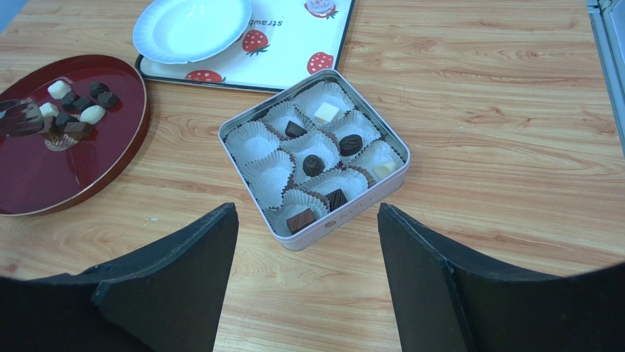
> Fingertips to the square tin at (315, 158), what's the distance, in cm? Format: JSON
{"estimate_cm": 26.3}
